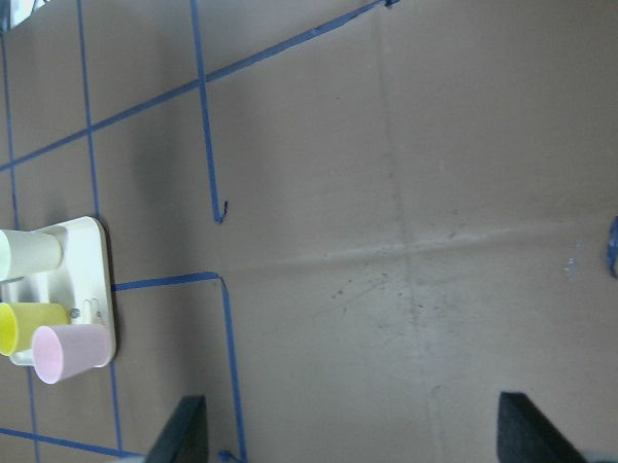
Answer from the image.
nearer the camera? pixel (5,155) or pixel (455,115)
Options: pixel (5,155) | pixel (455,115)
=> pixel (455,115)
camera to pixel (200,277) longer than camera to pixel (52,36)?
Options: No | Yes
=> No
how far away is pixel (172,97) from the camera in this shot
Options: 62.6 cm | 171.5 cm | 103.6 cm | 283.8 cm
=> 62.6 cm
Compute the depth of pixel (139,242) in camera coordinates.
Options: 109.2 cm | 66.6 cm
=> 66.6 cm
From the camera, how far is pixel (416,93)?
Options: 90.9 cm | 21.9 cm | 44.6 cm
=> 44.6 cm
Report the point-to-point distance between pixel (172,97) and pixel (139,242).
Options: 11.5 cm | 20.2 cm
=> 20.2 cm
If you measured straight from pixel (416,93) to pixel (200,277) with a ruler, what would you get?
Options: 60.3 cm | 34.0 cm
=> 34.0 cm
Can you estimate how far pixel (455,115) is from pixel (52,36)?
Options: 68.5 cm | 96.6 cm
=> 68.5 cm
